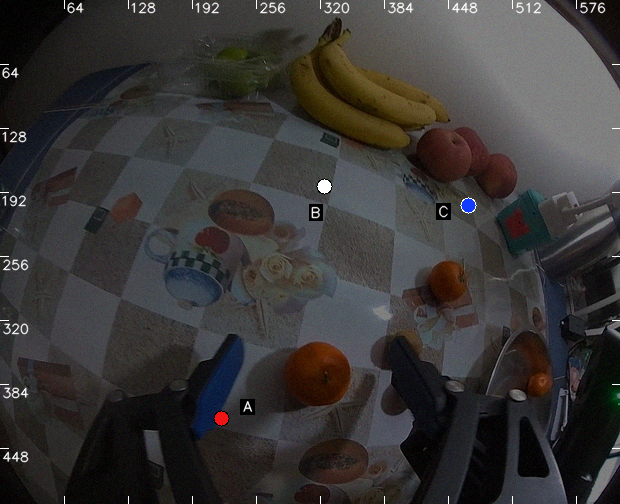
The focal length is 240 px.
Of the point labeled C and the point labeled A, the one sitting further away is the point labeled C.
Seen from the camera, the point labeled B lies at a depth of 7.9 inches.
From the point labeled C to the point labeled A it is 14.0 inches.
